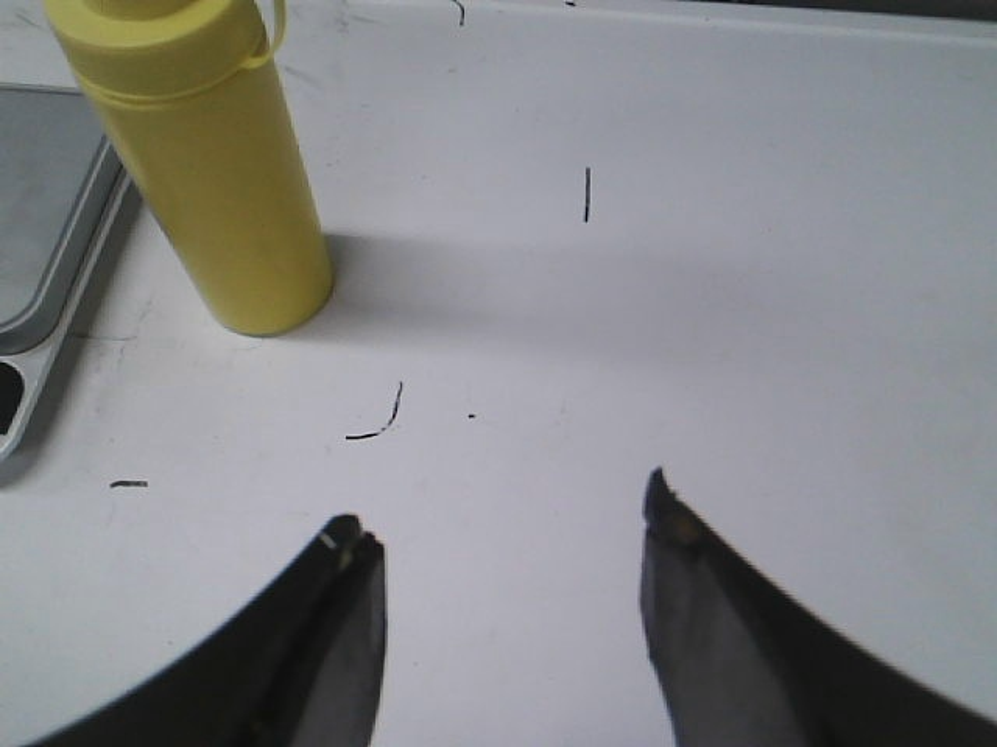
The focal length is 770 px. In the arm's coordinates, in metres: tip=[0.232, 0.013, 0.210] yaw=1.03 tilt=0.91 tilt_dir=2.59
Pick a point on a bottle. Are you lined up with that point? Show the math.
Bottle: pixel (178, 78)
Going straight down, the gripper lands at: (504, 723)
Gap right in the image ≈ -0.099 m
Gap up in the image ≈ 0.163 m
Image right, in the arm's axes = (cos(yaw), sin(yaw)) = (cos(1.03), sin(1.03)) = (0.515, 0.857)
Image up, in the arm's axes = (-sin(yaw), cos(yaw)) = (-0.857, 0.515)
Move = gap right × image right + gap up × image up = -0.099 × (0.515, 0.857) + 0.163 × (-0.857, 0.515) = (-0.191, -0.001) m
Goal = tip + move = (0.232, 0.013) + (-0.191, -0.001) = (0.041, 0.012) m
Distance to move = √((-0.191)² + (-0.001)²) = 0.191 m
Lined up (within 0.02 m)? 0.191 ≥ 0.02, so no
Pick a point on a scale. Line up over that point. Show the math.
Scale: pixel (64, 182)
Going straight down, the gripper lands at: (504, 723)
Gap right in the image ≈ -0.201 m
Gap up in the image ≈ 0.224 m
Image right, in the arm's axes = (cos(yaw), sin(yaw)) = (cos(1.03), sin(1.03)) = (0.515, 0.857)
Image up, in the arm's axes = (-sin(yaw), cos(yaw)) = (-0.857, 0.515)
Move = gap right × image right + gap up × image up = -0.201 × (0.515, 0.857) + 0.224 × (-0.857, 0.515) = (-0.295, -0.057) m
Goal = tip + move = (0.232, 0.013) + (-0.295, -0.057) = (-0.063, -0.044) m
Distance to move = √((-0.295)² + (-0.057)²) = 0.300 m
Lined up before the move (within 0.02 m)? 0.300 ≥ 0.02, so no
